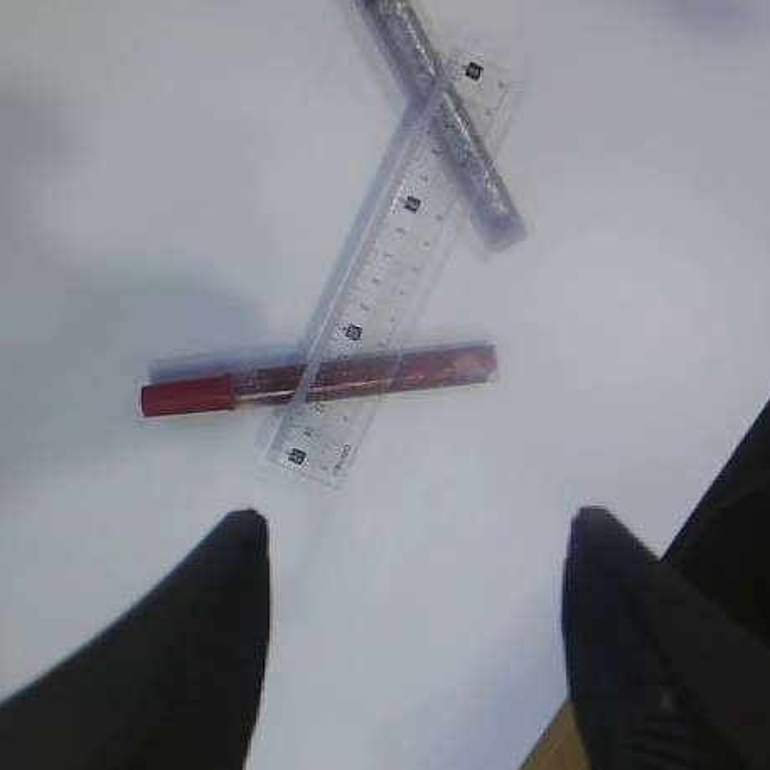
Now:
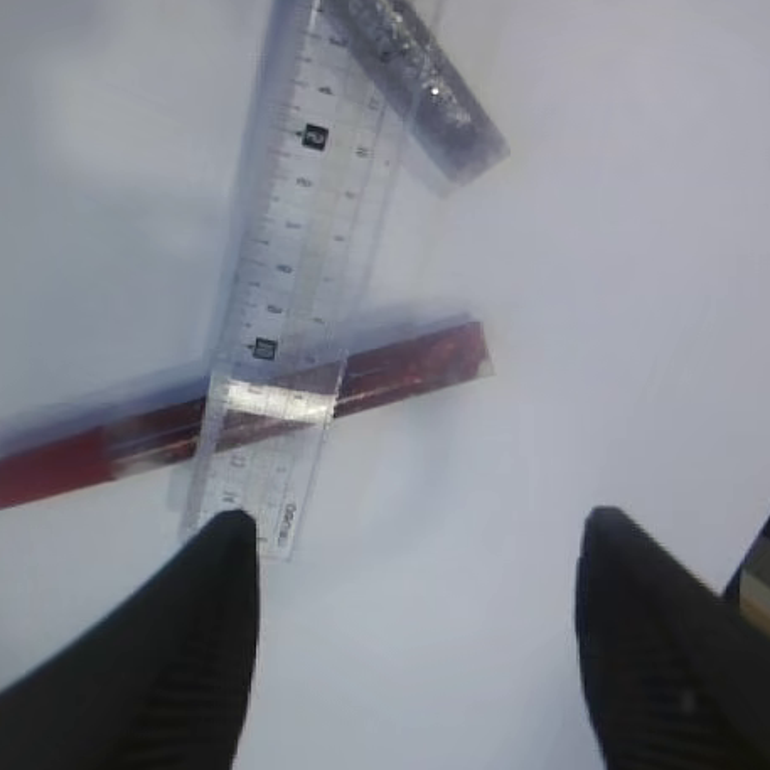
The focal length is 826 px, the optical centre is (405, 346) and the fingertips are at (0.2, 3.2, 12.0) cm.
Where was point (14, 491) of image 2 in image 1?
[163, 406]
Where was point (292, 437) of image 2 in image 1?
[358, 398]
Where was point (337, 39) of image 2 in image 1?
[437, 150]
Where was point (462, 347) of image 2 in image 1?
[480, 360]
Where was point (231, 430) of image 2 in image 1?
[318, 388]
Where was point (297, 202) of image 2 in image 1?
[394, 241]
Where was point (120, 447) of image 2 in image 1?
[241, 386]
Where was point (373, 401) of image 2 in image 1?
[416, 385]
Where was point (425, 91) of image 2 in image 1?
[482, 190]
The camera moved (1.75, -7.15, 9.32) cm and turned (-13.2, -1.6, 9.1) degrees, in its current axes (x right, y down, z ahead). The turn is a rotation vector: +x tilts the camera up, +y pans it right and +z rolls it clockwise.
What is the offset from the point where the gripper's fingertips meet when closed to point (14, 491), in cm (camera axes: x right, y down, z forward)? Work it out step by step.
Match in image 1: (163, 406)
Lens distortion: small
With the camera's turn undone = (163, 406) rotated by (13.2, 1.6, -9.1) degrees = (184, 251)
Shift in y = 251 - 491 = -240 px
Pixels from centre = 251 - 346 = -95 px
Depth = (focal length * move down - pixels from centre * move ahead) / shift = (826 * (-7.15) - (-95) * 9.32) / (-240) = (-5905.9 - (-885.4)) / (-240) = -5020.5 / (-240) = 20.9 cm
Right of the camera = (x - centre x) * depth / focal length = (14 - 405) * 20.9 / 826 = -9.9 cm
Down from the camera = (y - centre y) * depth / focal length = (491 - 346) * 20.9 / 826 = 3.7 cm
From the fingertips = (right, down, depth) - fingertips = (-9.9, 3.7, 20.9) - (0.2, 3.2, 12.0) = (-10.1, 0.5, 8.9) cm
If I closed now, would that point be between the fingertips? no
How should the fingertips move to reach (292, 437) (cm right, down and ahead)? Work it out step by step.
Match in image 1: (358, 398)
Lens distortion: small
With the camera's turn undone = (358, 398) rotated by (13.2, 1.6, -9.1) degrees = (374, 212)
Shift in y = 212 - 437 = -225 px
Pixels from centre = 212 - 346 = -134 px
Depth = (focal length * move down - pixels from centre * move ahead) / shift = (826 * (-7.15) - (-134) * 9.32) / (-225) = (-5905.9 - (-1248.88)) / (-225) = -4657.02 / (-225) = 20.7 cm
Right of the camera = (x - centre x) * depth / focal length = (292 - 405) * 20.7 / 826 = -2.8 cm
Down from the camera = (y - centre y) * depth / focal length = (437 - 346) * 20.7 / 826 = 2.3 cm
From the fingertips = (right, down, depth) - fingertips = (-2.8, 2.3, 20.7) - (0.2, 3.2, 12.0) = (-3.0, -0.9, 8.7) cm
If I closed now, would that point be between the fingertips? no
